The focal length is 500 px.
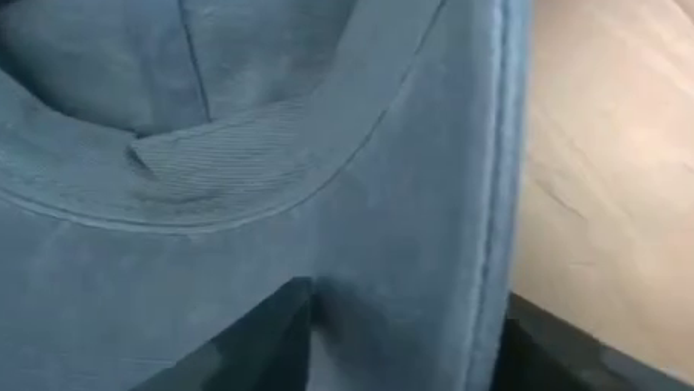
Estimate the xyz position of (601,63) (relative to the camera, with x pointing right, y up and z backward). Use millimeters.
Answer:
(60, 31, -119)

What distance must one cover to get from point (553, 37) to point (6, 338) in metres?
0.157

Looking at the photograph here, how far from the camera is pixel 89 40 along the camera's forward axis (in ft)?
0.418

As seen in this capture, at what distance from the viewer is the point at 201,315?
0.119 meters

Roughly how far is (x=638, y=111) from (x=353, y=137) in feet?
0.222

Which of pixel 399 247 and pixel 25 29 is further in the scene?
pixel 25 29

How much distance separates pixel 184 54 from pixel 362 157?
2.16 inches

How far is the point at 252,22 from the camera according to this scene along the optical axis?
120 millimetres

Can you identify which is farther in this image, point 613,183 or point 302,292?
point 613,183

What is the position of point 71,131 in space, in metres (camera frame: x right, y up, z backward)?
(-0.071, 0.016, -0.128)

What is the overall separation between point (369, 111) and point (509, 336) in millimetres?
50

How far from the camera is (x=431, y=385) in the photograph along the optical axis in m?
0.088

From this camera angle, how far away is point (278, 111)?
11.8 centimetres

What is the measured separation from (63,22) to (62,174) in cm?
3.8

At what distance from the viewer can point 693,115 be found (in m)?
0.113

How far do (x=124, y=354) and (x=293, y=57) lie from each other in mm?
83

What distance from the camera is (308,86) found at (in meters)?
0.119

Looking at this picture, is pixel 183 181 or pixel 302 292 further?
pixel 183 181

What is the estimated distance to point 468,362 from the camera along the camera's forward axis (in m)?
0.083

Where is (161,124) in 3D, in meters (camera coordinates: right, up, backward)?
(-0.047, 0.018, -0.126)

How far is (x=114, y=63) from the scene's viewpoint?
0.127 metres
